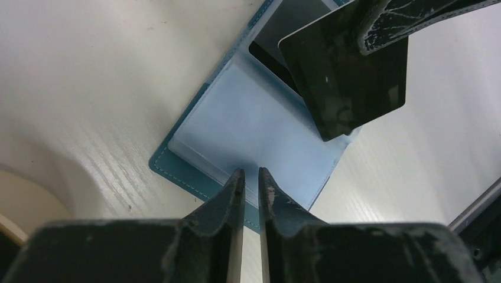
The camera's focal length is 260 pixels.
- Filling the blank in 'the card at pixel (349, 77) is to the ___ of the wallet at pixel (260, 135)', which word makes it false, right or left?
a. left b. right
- a.
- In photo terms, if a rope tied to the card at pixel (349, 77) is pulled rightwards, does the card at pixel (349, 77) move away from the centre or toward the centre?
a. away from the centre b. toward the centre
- a.
